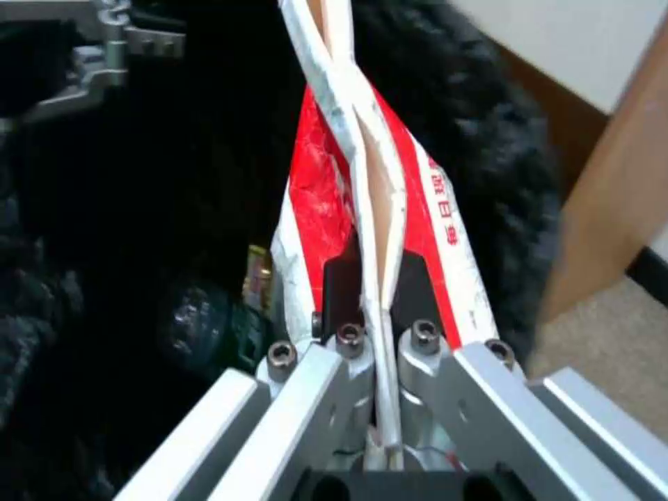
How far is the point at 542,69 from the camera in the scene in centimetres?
38.0

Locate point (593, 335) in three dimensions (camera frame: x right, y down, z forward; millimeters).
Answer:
(412, 100, 534)

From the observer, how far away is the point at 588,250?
45.9 cm

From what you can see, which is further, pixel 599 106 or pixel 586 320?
pixel 586 320

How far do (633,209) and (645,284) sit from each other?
23.2cm

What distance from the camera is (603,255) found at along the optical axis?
49.6 cm

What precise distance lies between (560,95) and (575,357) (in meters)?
0.303

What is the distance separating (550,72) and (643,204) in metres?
0.225

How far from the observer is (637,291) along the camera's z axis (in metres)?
0.599

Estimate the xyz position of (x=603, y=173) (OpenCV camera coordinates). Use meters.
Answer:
(0.287, -0.063, 0.359)

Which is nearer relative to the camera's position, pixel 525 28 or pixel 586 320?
pixel 525 28

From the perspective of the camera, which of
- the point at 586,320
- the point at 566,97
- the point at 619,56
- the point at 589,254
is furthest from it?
the point at 586,320

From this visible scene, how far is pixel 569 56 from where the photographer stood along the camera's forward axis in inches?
13.75

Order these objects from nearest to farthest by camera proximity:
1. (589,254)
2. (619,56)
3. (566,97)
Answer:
(619,56), (566,97), (589,254)

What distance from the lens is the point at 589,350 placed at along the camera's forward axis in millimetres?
518

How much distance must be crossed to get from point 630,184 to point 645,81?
133 millimetres

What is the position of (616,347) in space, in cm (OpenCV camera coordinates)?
(44.1, 11.3, 52.5)

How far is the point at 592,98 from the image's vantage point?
34.0 cm

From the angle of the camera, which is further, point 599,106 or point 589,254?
point 589,254

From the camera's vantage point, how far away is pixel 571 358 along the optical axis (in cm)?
50.7

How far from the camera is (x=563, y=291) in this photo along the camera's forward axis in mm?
497

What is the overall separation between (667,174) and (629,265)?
188 millimetres

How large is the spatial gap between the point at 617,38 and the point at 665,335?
445 mm
